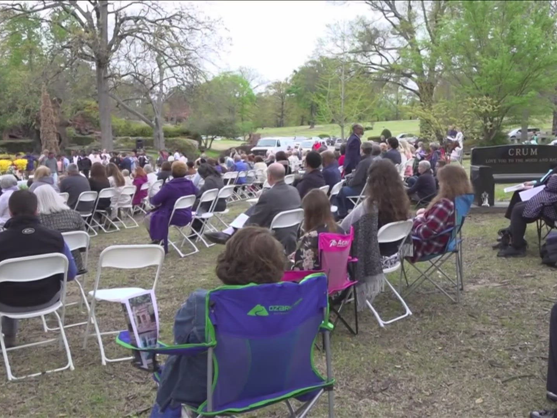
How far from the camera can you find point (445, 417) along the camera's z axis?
124 inches

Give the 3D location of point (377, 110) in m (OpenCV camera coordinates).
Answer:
(7.37, -7.40, 43.36)

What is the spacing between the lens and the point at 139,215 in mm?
12682

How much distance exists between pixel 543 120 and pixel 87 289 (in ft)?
82.5

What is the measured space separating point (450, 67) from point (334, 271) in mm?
19439

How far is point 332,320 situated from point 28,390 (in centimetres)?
230

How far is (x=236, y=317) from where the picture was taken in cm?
227

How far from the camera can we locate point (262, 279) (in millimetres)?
2484

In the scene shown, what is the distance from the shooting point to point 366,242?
4.42m

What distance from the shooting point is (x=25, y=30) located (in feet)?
85.7

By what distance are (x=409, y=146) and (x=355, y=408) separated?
45.1 ft

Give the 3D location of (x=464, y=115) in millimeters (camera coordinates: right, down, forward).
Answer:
(6692, -3379, 21024)

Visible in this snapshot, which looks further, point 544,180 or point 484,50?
point 484,50

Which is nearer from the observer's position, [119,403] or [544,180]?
[119,403]

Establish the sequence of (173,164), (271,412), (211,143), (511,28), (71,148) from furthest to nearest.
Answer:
(211,143) > (71,148) > (511,28) > (173,164) > (271,412)

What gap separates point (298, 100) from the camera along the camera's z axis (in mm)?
69222

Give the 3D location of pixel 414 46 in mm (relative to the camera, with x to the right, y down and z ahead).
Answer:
(6102, -7299, 26078)

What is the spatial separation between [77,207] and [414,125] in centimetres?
5578

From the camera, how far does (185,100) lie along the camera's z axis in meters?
28.4

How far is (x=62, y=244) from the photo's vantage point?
409cm

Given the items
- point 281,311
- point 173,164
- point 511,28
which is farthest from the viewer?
point 511,28

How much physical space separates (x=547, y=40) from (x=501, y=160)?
11.2 meters
